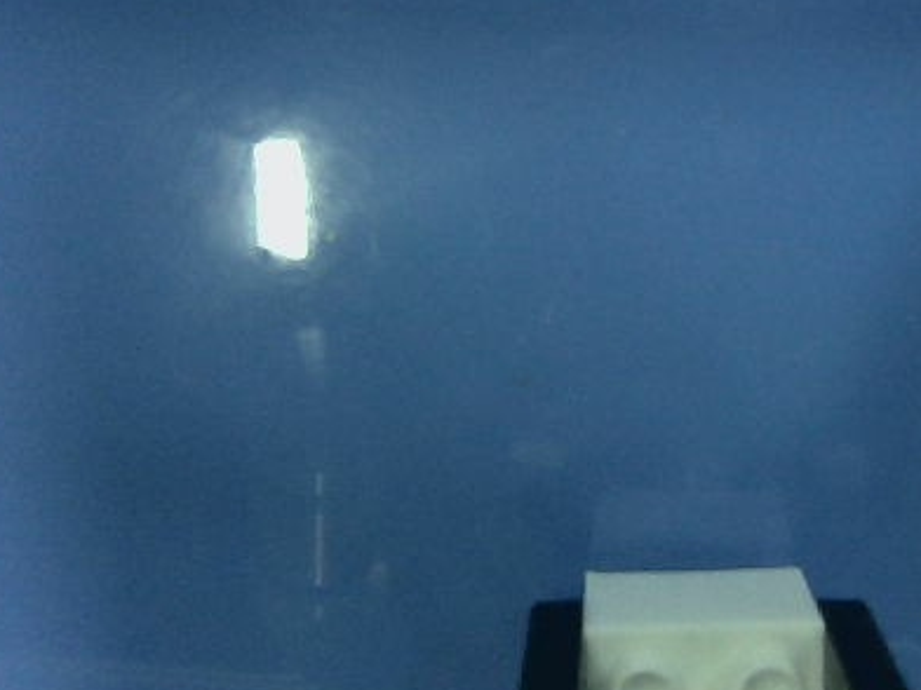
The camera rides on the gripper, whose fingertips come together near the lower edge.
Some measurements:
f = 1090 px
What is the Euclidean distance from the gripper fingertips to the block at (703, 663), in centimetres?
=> 2.0
